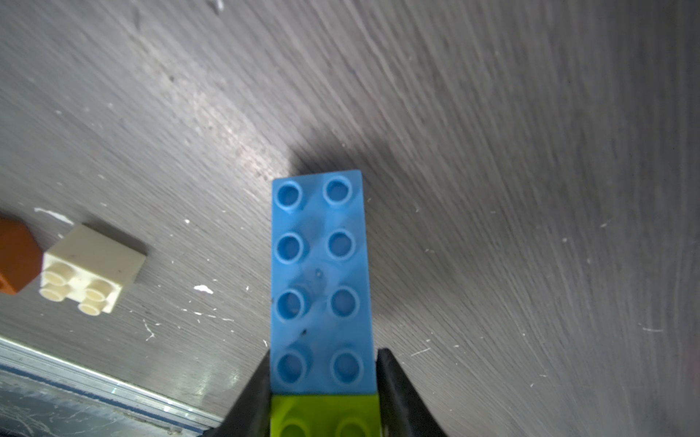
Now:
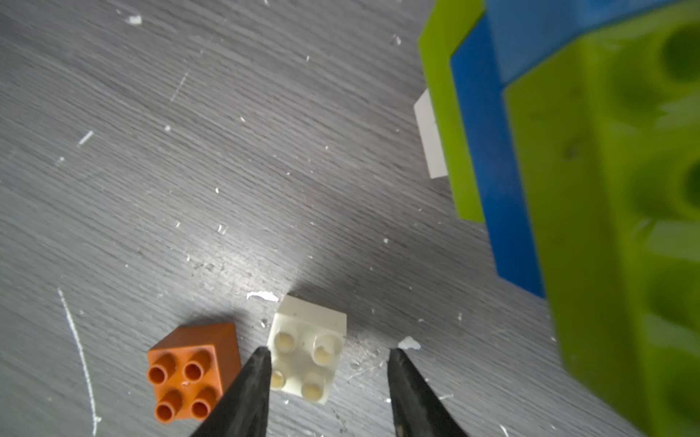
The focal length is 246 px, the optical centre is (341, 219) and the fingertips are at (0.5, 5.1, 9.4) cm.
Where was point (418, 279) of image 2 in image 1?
[215, 256]
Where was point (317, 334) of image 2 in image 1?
[90, 279]
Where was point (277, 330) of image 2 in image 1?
[47, 267]
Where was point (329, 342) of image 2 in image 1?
[102, 287]
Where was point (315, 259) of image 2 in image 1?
[110, 208]
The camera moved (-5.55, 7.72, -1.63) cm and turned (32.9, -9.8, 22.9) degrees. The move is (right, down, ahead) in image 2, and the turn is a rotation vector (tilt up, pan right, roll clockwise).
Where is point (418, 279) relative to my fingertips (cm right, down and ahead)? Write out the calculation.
Match in image 1: (215, 256)
Lens distortion: small
With the camera's turn undone = (215, 256) rotated by (-32.9, 9.8, -22.9) degrees = (293, 482)
Shift in y = 482 - 279 = 203 px
Pixels from centre = 482 - 219 = 263 px
Depth = (focal length · move down - pixels from centre · move ahead) / shift = (246 · 7.72 - 263 · (-1.63)) / 203 = (1899.12 - (-428.69)) / 203 = 2327.81 / 203 = 11.5 cm
Right of the camera ≈ 3.6 cm
Down from the camera ≈ 2.6 cm
From the fingertips = (right, down, depth) - fingertips = (3.6, 2.6, 11.5) - (0.5, 5.1, 9.4) = (3.1, -2.5, 2.1) cm
Is that point where the fingertips would close? no
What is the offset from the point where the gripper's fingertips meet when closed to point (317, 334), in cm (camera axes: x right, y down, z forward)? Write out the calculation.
Match in image 1: (90, 279)
Lens distortion: small
With the camera's turn undone = (90, 279) rotated by (-32.9, 9.8, -22.9) degrees = (147, 585)
Shift in y = 585 - 334 = 251 px
Pixels from centre = 585 - 219 = 366 px
Depth = (focal length · move down - pixels from centre · move ahead) / shift = (246 · 7.72 - 366 · (-1.63)) / 251 = (1899.12 - (-596.58)) / 251 = 2495.7 / 251 = 9.9 cm
Right of the camera ≈ -1.0 cm
Down from the camera ≈ 4.4 cm
From the fingertips = (right, down, depth) - fingertips = (-1.0, 4.4, 9.9) - (0.5, 5.1, 9.4) = (-1.5, -0.7, 0.5) cm
Is that point where the fingertips would close? maybe
